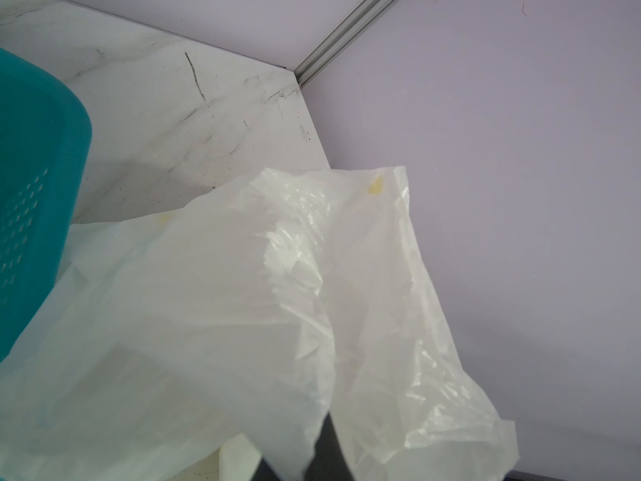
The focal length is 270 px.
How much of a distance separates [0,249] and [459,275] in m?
0.665

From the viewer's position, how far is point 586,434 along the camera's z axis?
554 mm

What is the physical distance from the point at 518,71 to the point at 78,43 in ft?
2.025

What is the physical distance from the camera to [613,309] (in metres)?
0.482

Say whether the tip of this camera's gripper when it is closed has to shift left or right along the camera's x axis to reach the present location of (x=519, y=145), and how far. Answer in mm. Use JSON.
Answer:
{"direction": "right", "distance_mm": 349}

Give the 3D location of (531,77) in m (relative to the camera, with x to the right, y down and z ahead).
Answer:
(0.341, -0.246, 0.455)

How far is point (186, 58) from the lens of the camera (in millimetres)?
377

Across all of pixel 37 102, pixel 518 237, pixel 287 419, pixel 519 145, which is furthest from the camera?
pixel 518 237

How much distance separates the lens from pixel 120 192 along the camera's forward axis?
0.266 metres

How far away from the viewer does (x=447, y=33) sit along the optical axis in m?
0.495

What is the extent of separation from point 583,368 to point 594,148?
36.6cm

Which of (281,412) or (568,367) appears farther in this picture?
(568,367)

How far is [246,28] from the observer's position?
451mm

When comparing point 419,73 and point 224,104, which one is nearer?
point 224,104

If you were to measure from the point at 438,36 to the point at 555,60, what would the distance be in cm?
18.4

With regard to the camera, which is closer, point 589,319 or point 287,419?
point 287,419

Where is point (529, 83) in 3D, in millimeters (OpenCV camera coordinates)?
(339, -240, 458)

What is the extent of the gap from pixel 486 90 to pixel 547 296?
0.366 meters

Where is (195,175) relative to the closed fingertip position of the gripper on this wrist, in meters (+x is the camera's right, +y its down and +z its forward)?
(-0.156, -0.128, 0.245)

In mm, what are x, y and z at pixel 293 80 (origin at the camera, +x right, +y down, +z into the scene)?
(-61, -329, 588)

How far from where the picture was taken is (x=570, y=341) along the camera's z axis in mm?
524

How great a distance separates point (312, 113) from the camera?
2.204ft

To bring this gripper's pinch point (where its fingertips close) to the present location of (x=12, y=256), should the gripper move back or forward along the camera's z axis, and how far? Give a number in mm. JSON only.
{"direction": "forward", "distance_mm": 52}

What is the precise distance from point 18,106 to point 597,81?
2.192 feet

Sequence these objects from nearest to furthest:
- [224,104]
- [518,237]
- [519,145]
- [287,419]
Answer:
[287,419]
[224,104]
[519,145]
[518,237]

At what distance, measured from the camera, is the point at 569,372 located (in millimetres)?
540

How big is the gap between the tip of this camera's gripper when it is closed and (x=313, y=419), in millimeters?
23
